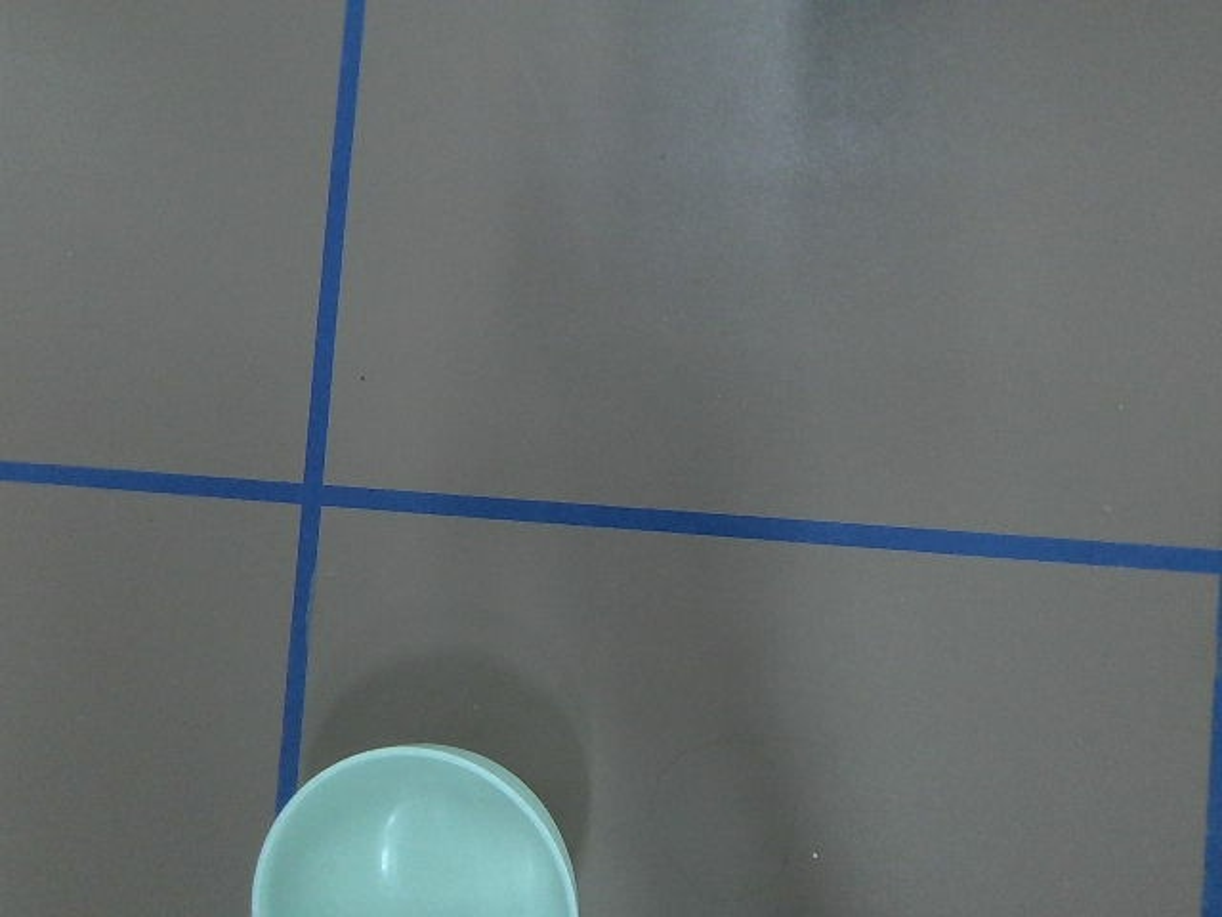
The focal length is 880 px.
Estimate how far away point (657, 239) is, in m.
0.397
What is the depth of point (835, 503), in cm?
38.2
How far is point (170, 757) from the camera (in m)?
0.426
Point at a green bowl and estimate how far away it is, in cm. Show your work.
Location: (413, 830)
Opposite edges: (272, 831), (558, 831)
Span in pixels = 558 − 272 = 286 px
Actual span ≈ 11.8 cm
Depth = focal length × actual span ÷ span in pixels = 880 × 11.8 ÷ 286 = 36.3 cm
